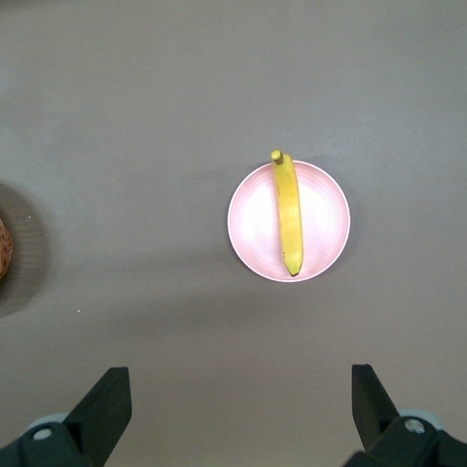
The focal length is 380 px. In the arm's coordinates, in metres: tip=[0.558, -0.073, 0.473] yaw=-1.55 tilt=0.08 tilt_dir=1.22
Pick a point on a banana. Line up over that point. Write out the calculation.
Banana: at (288, 214)
Going straight down, the gripper lands at: (276, 246)
Offset right in the image ≈ 0.019 m
Offset up in the image ≈ 0.055 m
Image right, in the arm's axes = (cos(yaw), sin(yaw)) = (cos(-1.55), sin(-1.55)) = (0.021, -1.000)
Image up, in the arm's axes = (-sin(yaw), cos(yaw)) = (1.000, 0.021)
Move = offset right · image right + offset up · image up = 0.019 · (0.021, -1.000) + 0.055 · (1.000, 0.021) = (0.055, -0.018) m
Goal = tip + move = (0.558, -0.073) + (0.055, -0.018) = (0.613, -0.091) m
Distance to move = √(0.055² + (-0.018)²) = 0.058 m
Lined up to begin with (within 0.02 m)? 0.058 ≥ 0.02, so no
